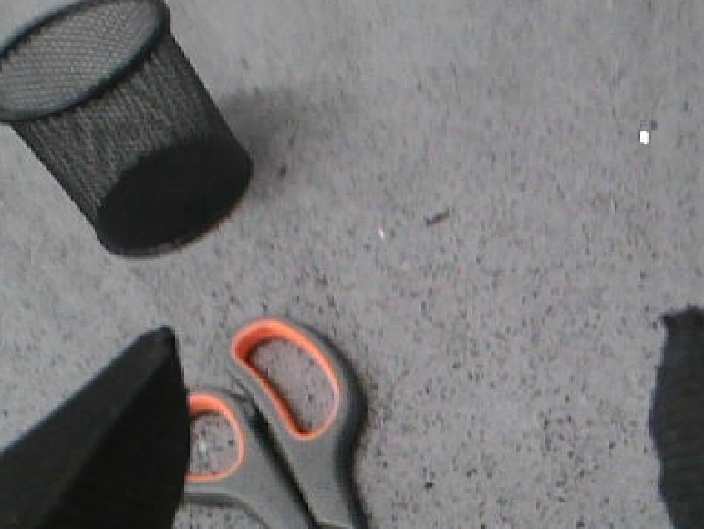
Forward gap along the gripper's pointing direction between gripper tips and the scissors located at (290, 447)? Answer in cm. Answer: Approx. 15.7 centimetres.
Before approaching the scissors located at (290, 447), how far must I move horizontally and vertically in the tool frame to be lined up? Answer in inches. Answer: You'd move 1.8 inches left and 5.4 inches down.
